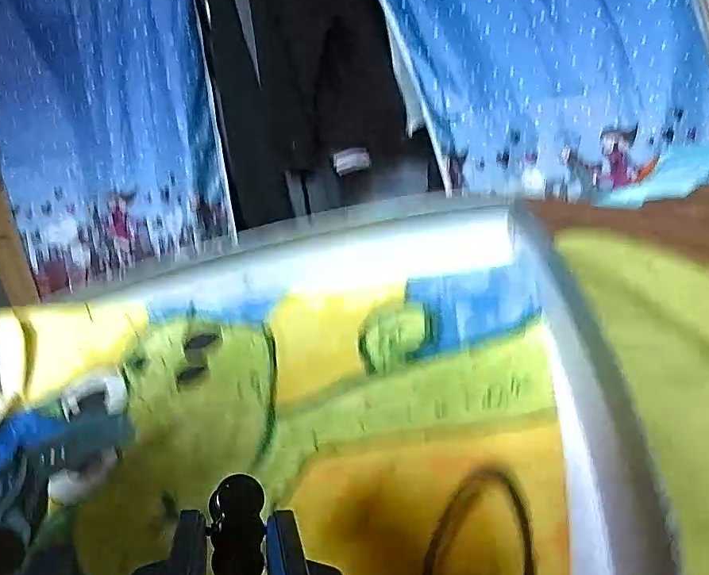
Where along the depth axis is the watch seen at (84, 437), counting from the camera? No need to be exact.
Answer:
0.22 m
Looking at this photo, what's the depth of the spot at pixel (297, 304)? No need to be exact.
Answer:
0.26 m
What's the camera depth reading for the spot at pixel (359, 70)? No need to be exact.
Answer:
0.95 m
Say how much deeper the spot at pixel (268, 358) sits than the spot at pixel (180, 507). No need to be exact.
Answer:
0.06 m
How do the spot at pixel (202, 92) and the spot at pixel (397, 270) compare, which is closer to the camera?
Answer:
the spot at pixel (397, 270)
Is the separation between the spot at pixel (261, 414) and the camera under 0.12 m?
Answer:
no
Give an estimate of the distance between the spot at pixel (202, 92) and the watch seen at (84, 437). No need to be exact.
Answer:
0.84 m
